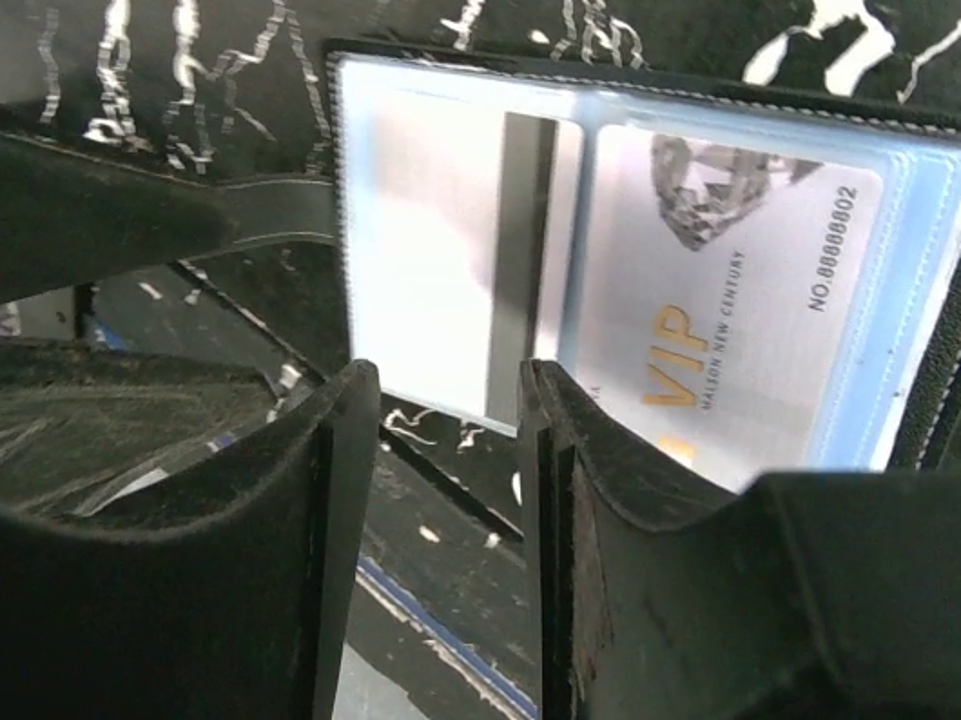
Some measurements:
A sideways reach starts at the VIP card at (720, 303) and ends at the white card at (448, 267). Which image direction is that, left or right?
left
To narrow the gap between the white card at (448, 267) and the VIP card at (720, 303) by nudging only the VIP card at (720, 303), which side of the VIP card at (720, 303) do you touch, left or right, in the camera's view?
right
